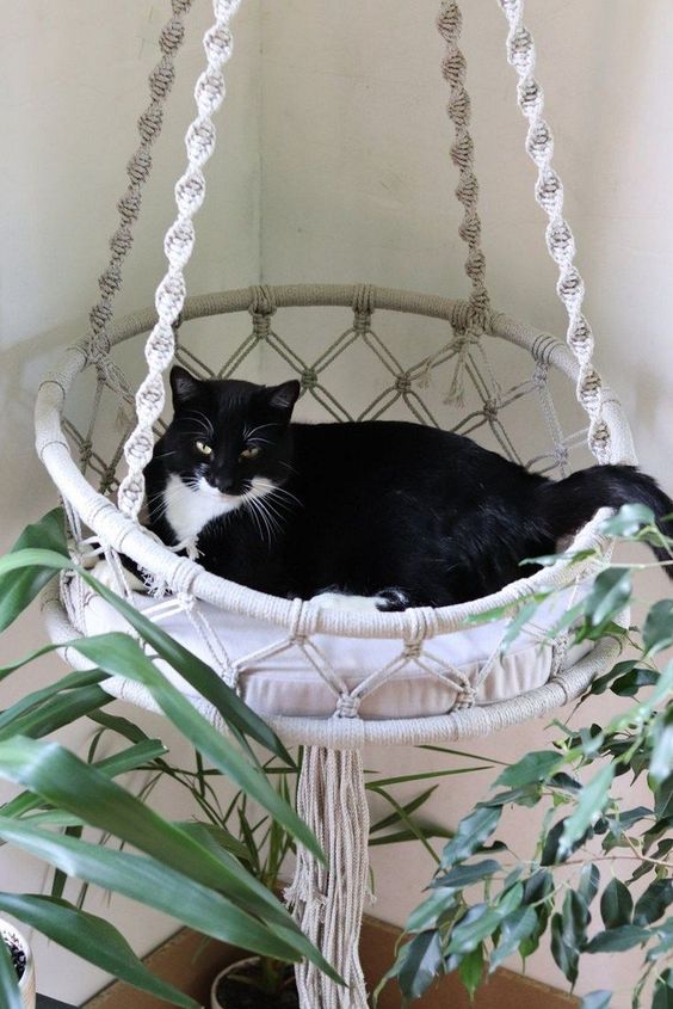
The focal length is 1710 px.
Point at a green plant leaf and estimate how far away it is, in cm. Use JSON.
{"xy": [193, 726], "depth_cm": 120.8}
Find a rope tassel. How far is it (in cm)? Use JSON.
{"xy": [335, 880], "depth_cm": 152.8}
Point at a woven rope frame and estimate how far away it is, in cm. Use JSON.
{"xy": [308, 614], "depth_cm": 128.0}
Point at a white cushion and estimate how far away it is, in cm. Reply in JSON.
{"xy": [358, 664], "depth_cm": 136.2}
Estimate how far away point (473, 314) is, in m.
1.725
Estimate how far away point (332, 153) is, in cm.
189.6
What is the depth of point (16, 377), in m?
1.627
